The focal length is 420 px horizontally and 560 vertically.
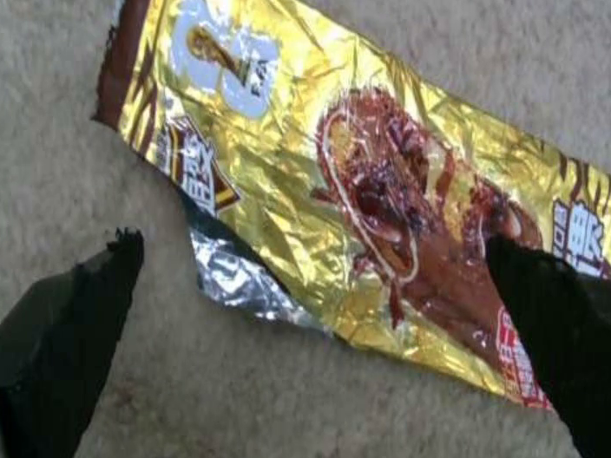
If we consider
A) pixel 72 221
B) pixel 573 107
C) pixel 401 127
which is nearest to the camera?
pixel 72 221

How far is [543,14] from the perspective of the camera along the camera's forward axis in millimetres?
192

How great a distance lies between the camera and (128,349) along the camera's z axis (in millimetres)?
114

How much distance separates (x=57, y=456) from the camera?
76mm

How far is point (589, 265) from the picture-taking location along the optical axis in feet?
0.51

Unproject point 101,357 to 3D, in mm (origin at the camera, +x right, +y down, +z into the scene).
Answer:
(-47, 22, 94)

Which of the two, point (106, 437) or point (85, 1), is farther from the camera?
point (85, 1)

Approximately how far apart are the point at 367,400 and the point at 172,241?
0.230 ft

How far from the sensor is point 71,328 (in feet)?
0.27

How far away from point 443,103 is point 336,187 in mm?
46

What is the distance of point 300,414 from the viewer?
0.12m

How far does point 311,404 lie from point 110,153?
0.08 meters

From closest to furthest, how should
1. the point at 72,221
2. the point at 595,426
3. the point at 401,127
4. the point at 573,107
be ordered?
the point at 595,426 → the point at 72,221 → the point at 401,127 → the point at 573,107

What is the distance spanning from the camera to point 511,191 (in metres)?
0.15

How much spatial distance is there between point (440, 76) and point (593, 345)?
10.0cm

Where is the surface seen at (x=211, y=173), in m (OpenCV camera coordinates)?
(-0.027, -0.012, 0.120)

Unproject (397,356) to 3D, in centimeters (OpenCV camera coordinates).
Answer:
(2.8, 3.0, 13.2)

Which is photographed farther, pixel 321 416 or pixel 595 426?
pixel 321 416

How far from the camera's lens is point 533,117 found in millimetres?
178

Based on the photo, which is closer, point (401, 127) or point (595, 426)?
point (595, 426)

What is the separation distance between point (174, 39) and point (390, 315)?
0.09 metres

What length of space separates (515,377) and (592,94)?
0.11 metres

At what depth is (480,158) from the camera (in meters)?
0.15
